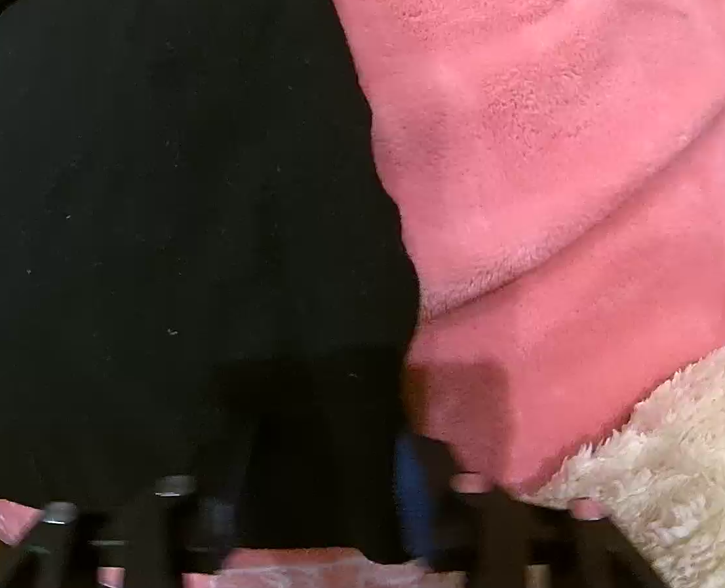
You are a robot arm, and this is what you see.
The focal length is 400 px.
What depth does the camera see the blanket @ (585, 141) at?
Around 11.1 centimeters.
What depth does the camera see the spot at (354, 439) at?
Around 11.7 centimeters.
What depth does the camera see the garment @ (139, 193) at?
Around 12.2 centimeters.
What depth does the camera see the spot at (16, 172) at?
Around 12.5 centimeters.
